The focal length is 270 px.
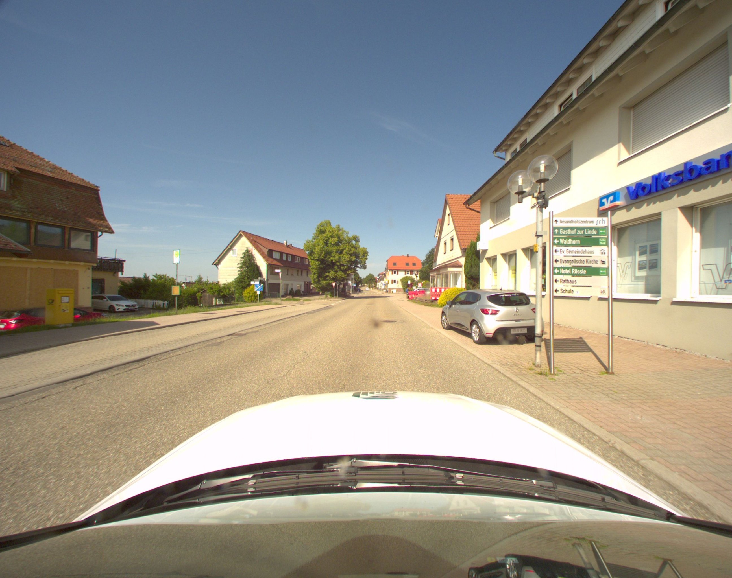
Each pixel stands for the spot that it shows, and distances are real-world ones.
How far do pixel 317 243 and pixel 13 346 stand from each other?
111ft

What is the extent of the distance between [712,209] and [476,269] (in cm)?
1379

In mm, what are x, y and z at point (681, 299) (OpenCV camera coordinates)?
(6515, 260, 5759)

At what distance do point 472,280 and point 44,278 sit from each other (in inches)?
1178

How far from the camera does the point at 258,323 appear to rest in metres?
12.7

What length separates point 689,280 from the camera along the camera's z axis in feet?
19.4

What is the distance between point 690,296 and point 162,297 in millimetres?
35925

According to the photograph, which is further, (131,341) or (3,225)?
(3,225)

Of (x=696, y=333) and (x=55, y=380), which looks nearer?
(x=55, y=380)

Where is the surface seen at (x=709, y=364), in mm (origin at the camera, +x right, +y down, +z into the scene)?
(5923, 1331, 4798)

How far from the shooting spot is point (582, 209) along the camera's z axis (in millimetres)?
8500

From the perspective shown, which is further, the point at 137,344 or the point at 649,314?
the point at 137,344

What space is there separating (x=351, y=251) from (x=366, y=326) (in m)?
30.6

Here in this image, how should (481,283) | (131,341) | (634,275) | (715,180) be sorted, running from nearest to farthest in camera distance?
(715,180) → (634,275) → (131,341) → (481,283)

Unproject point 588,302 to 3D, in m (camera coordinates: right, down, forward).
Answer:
(6.58, 0.47, 8.29)

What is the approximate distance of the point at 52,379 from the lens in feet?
15.8

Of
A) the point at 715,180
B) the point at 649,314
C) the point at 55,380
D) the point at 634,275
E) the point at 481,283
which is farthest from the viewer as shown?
the point at 481,283

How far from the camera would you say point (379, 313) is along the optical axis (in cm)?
1725

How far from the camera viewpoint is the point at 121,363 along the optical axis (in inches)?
229

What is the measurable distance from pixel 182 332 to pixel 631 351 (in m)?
12.9

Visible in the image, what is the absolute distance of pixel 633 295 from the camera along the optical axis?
7.24 metres

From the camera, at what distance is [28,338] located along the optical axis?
761cm

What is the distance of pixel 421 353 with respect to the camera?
254 inches
